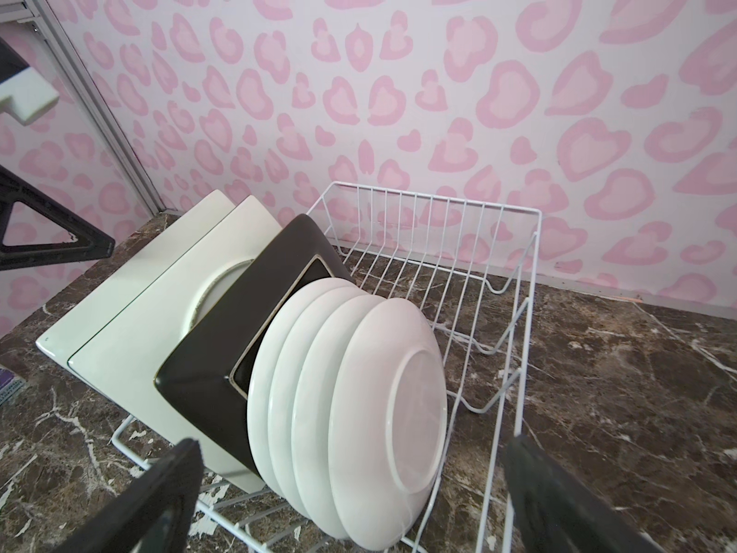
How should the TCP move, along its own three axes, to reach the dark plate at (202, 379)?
105 millimeters left, 73 millimeters down and 106 millimeters forward

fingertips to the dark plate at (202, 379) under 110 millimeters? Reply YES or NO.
NO

